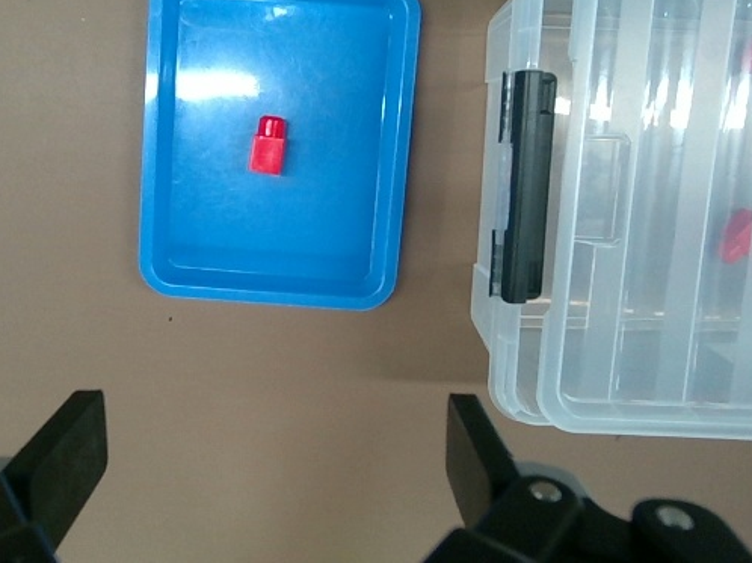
### Seen from the camera, would moving leftward make the gripper's sideways miss of the black clip worse?
yes

### Seen through the back of a slide of this image, which side holds the black clip, right or left?
left

